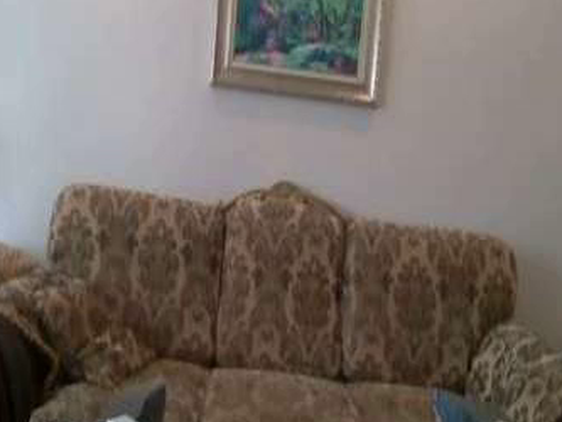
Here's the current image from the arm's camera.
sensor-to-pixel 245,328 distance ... 2.4 m.
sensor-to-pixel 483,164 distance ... 2.7 m.
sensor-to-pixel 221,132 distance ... 2.7 m.
